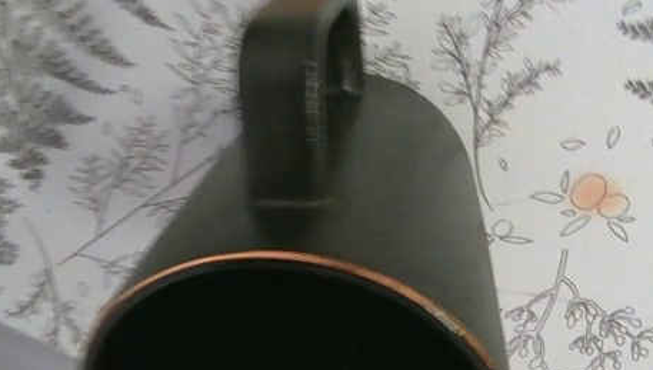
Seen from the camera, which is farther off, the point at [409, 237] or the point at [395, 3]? The point at [395, 3] is more distant.
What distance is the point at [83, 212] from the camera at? The point at [83, 212] sits about 23.1 cm away.
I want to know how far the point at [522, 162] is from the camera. Its depth is about 20.0 cm.
